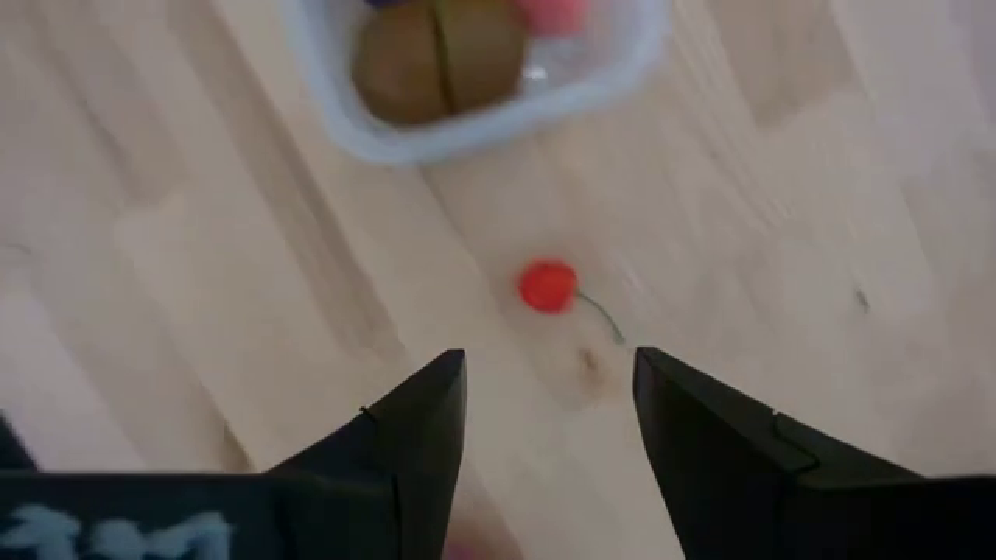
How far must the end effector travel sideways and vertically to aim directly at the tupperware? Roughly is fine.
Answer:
Left by 2 centimetres, up by 5 centimetres.
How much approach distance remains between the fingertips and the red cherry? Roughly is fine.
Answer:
11 centimetres.
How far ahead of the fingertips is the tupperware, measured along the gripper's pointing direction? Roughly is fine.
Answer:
8 centimetres.
